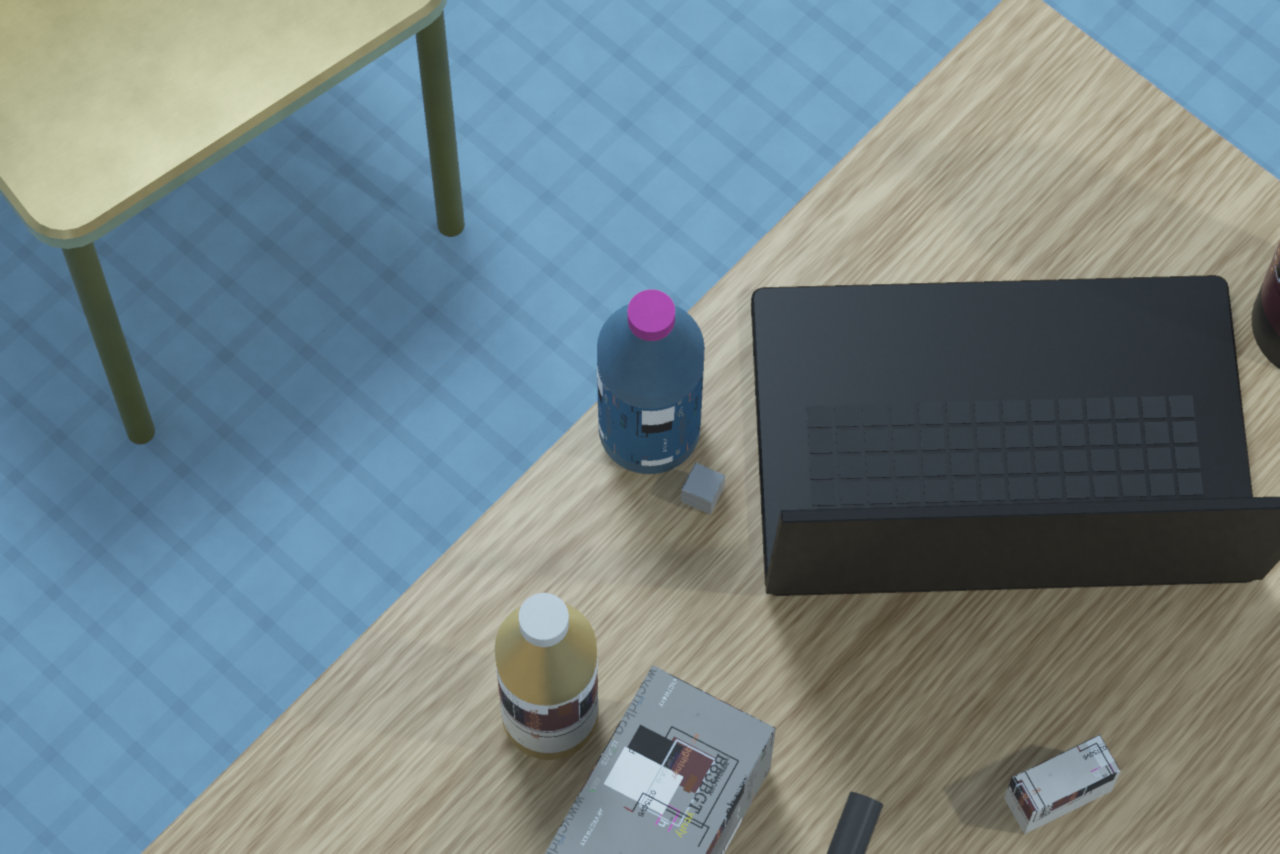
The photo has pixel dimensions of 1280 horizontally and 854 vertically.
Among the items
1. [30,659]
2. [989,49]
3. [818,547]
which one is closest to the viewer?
[818,547]

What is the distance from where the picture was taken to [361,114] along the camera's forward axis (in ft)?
11.042

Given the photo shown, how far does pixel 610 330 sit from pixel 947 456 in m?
0.263

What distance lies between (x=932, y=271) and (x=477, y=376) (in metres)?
1.052

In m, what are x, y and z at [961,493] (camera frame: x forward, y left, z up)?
(2.182, -0.216, -0.045)

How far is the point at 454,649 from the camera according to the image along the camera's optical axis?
214.9 cm

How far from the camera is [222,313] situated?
128.88 inches

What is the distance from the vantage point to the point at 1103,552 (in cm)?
206.7

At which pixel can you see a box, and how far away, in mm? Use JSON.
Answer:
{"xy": [1062, 784], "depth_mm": 2066}

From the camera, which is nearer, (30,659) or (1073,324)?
(1073,324)

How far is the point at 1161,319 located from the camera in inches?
88.00

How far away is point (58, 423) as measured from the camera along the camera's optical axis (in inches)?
126.94

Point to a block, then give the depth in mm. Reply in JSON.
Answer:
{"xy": [703, 488], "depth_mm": 2172}

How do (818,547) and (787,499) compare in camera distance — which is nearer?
(818,547)

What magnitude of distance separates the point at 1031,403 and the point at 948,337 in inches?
2.91

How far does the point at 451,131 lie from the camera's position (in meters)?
3.117

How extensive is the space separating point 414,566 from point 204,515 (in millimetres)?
214

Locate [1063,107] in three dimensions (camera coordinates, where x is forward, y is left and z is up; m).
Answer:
(2.315, -0.302, 0.228)

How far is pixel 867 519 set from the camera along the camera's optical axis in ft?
6.435
